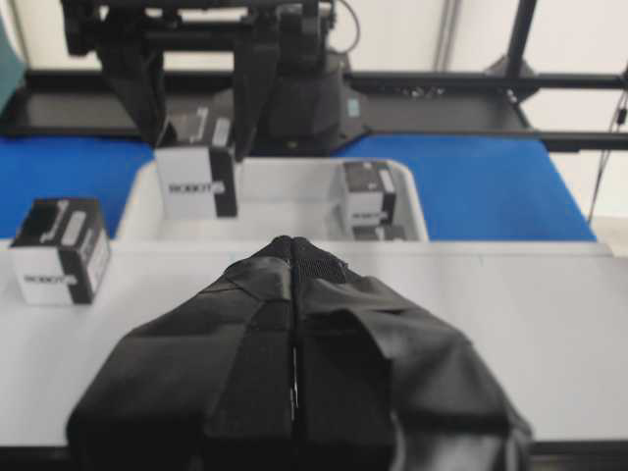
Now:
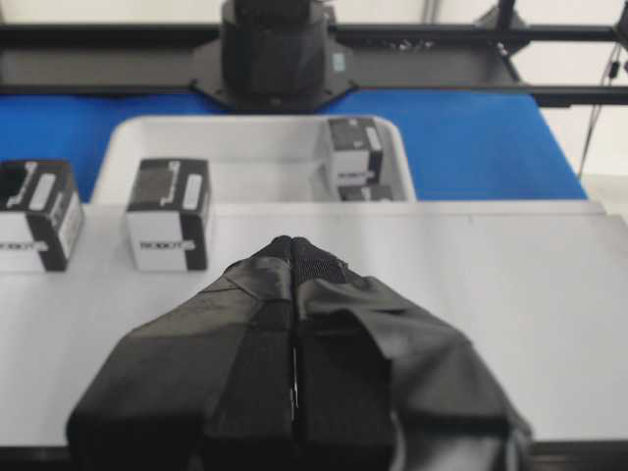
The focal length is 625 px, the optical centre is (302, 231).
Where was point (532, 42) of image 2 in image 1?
[540, 90]
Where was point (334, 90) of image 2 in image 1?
[348, 134]
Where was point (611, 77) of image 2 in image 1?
[619, 123]
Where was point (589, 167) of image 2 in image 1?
[600, 211]
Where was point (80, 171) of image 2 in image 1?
[104, 209]
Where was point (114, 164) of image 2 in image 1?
[137, 203]
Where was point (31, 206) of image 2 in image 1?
[63, 241]
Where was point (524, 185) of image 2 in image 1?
[534, 228]
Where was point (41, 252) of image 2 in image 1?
[70, 286]
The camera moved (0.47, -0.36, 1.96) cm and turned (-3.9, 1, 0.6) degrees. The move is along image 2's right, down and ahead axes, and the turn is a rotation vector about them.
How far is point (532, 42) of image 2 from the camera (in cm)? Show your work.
Match in image 1: (540, 90)
Lens distortion: small
Without the rotation = (540, 90) rotated by (3.9, -1, -0.6) degrees = (530, 43)
Shift in x = 530 − 532 = -2 px, too small to triangulate
Estimated depth ≈ 95.7 cm
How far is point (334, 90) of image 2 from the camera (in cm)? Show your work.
Match in image 1: (348, 134)
Lens distortion: small
Without the rotation = (348, 134) rotated by (3.9, -1, -0.6) degrees = (336, 90)
Shift in x = 336 − 334 = 2 px, too small to triangulate
Estimated depth ≈ 78.1 cm
